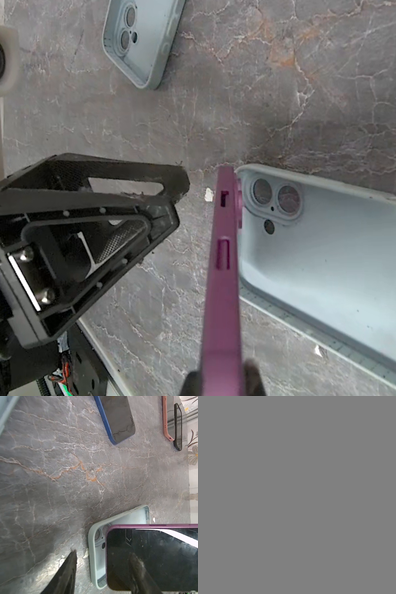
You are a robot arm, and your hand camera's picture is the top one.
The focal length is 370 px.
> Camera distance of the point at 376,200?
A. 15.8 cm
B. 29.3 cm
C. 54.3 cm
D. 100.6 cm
A
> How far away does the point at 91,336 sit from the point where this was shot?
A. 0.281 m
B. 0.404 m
B
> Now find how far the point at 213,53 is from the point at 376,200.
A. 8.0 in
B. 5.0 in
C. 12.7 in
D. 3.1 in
B
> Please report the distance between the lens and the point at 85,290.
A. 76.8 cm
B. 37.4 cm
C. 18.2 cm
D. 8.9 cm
C
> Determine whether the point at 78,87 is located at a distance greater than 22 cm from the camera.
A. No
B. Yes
B
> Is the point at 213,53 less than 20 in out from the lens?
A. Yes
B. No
A
